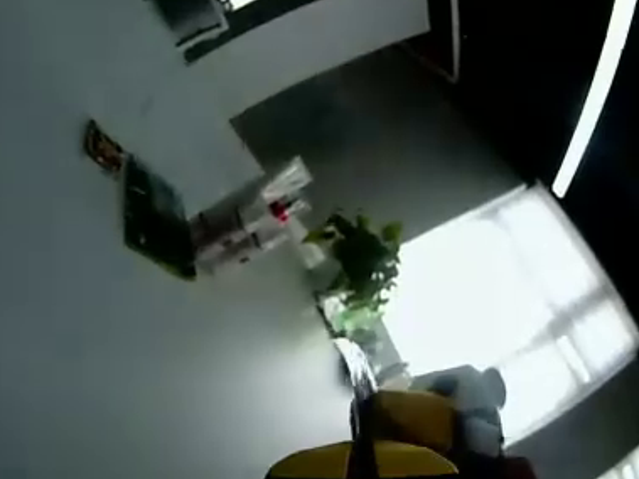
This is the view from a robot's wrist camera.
Distance from the surface at <289, 90> to the bottles at <250, 215>? Answer: approx. 150.3 inches
Say which is nearer to the lens: the surface at <434, 338> or the bottles at <250, 215>. Answer: the bottles at <250, 215>
Okay, the surface at <191, 469> versus the surface at <117, 292>: which one's closer to the camera? Answer: the surface at <191, 469>
Answer this for the image: the surface at <289, 90> closer to the camera than the surface at <120, 93>? Return a boolean. Answer: false
What depth would a depth sensor at the camera report for the surface at <602, 316>? Answer: approx. 83.7 inches
Camera distance of the surface at <297, 208>? Answer: approx. 20.0 inches
